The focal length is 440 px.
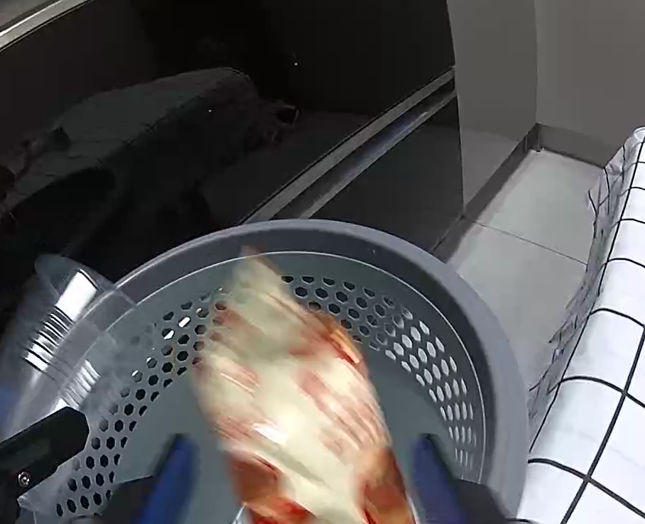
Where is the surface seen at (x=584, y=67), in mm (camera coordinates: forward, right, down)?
(877, 650, -522)

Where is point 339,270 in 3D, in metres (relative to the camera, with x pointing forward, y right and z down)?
(0.269, 0.011, 0.005)

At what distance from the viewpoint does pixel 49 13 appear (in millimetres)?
212

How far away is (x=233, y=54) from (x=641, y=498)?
40.5cm

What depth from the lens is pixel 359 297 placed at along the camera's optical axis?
273 millimetres

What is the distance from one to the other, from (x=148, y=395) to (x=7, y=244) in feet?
0.50

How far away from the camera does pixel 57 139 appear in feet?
0.83

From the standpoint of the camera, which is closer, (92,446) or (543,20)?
(92,446)

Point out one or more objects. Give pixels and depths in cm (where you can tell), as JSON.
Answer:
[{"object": "bin", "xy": [500, 371], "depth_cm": 16.3}, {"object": "wrapper", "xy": [307, 435]}]

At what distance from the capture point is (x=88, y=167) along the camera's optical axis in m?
0.28

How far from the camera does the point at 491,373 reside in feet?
0.54

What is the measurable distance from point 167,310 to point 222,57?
8.46 inches

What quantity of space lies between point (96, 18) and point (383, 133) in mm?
383

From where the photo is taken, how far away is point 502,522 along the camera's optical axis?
7.3 cm

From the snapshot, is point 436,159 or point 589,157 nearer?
point 436,159

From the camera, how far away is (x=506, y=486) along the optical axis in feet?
0.41

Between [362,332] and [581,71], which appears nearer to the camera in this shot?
[362,332]

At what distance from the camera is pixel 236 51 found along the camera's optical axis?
13.53 inches
